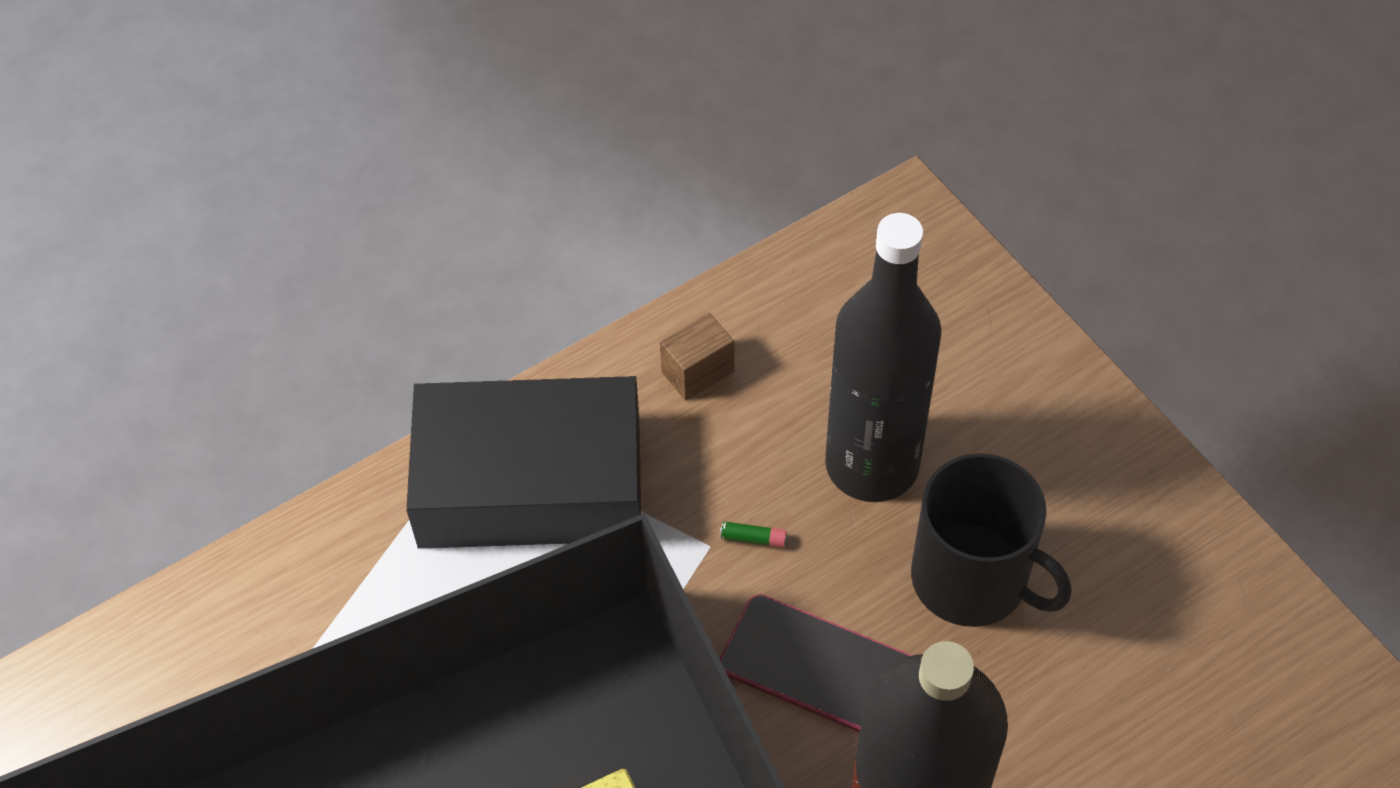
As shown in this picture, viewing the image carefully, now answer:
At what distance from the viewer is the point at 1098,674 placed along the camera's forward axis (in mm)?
1420

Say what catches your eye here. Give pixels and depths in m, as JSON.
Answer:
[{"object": "block", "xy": [697, 356], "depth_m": 1.523}, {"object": "mug", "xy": [982, 525], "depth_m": 1.483}]

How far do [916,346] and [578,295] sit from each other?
113.2 centimetres

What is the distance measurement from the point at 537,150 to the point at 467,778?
4.343ft

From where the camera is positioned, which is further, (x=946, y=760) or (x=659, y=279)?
(x=659, y=279)

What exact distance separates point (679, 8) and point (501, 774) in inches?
61.11

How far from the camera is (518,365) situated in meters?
2.368

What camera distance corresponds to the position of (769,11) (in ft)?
8.815

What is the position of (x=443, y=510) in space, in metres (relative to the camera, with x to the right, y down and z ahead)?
(-0.194, 0.088, 1.435)

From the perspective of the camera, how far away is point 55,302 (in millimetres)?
2431

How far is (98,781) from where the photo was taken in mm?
1317

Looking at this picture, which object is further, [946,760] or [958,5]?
[958,5]

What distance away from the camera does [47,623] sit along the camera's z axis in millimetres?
2185

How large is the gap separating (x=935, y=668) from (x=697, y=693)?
0.359 meters

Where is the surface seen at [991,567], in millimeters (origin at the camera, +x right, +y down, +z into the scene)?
(209, 124, 1361)

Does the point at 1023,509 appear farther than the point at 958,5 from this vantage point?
No

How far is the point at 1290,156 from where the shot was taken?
2.530 meters

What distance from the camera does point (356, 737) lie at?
1398 millimetres
